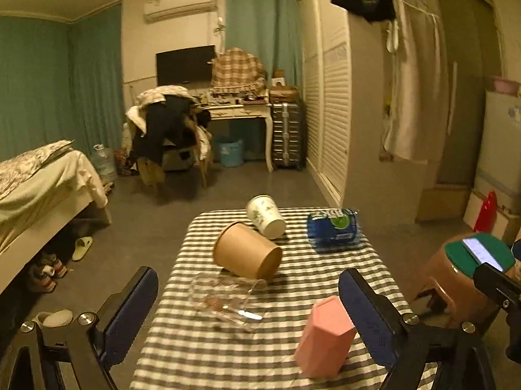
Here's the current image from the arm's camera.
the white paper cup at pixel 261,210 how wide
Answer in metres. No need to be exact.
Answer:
Something like 0.06 m.
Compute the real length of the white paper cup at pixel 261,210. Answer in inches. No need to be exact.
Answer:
About 4 in.
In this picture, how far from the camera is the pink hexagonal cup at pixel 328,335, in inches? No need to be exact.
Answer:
8 in.
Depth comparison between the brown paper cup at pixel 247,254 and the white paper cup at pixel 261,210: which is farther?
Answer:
The white paper cup is farther.
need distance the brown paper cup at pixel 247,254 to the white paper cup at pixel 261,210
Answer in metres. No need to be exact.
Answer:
Looks like 0.16 m.
